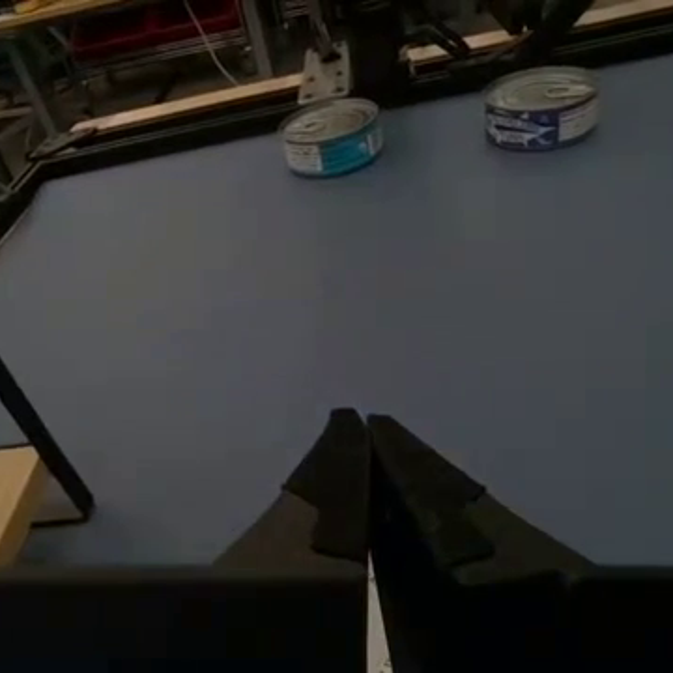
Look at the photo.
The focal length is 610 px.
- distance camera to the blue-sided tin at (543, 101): 0.441 m
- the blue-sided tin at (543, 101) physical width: 0.079 m
